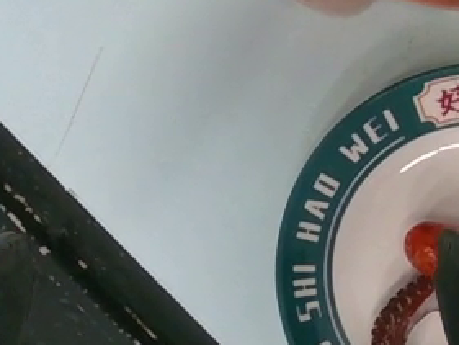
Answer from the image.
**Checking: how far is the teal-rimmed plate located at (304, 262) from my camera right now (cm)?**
35.1cm

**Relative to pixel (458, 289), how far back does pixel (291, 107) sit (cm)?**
24.1cm

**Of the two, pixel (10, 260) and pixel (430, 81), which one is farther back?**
pixel (430, 81)

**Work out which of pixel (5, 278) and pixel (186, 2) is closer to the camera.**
pixel (5, 278)

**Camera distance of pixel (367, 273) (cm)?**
35.2cm

